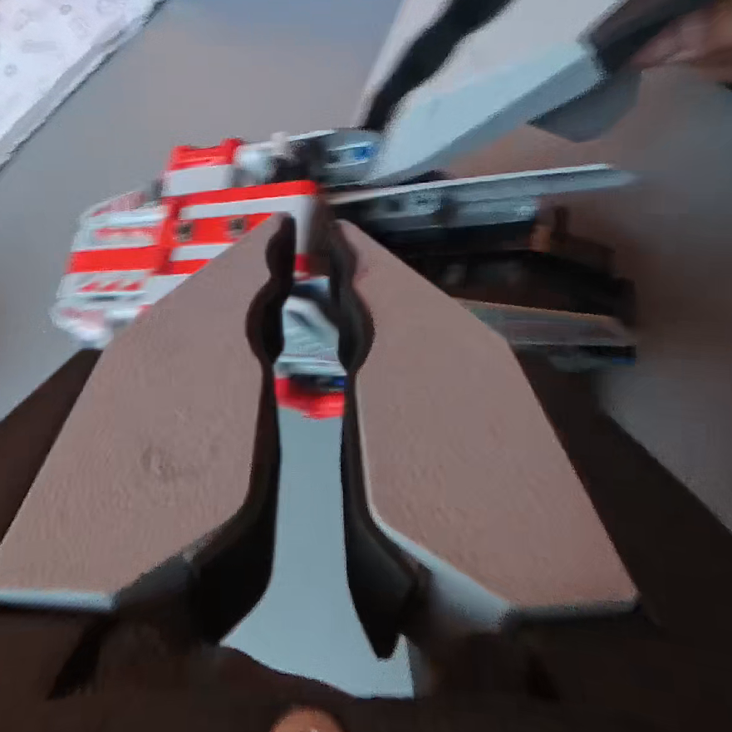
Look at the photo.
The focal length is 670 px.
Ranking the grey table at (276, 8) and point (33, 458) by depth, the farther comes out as the grey table at (276, 8).
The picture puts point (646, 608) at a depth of 7.0 cm.
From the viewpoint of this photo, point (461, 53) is 15.5 cm away.
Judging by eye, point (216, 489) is 7.6 cm from the camera.
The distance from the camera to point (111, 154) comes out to 31.1 cm.
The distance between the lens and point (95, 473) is 7.7 cm.
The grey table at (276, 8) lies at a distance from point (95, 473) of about 30.1 cm.
